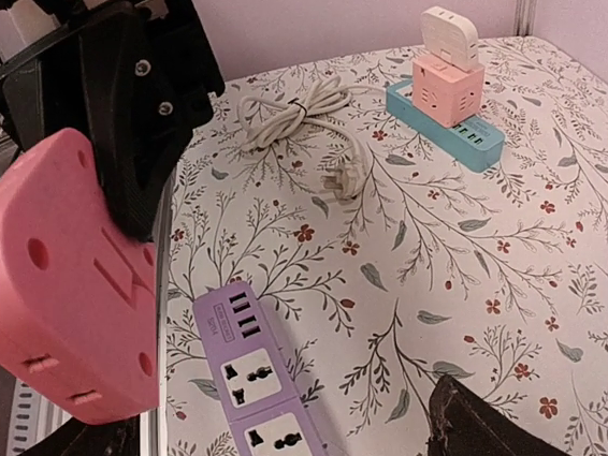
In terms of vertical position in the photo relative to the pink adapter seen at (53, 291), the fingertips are further down.
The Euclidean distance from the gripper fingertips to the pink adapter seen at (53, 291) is 3 in.
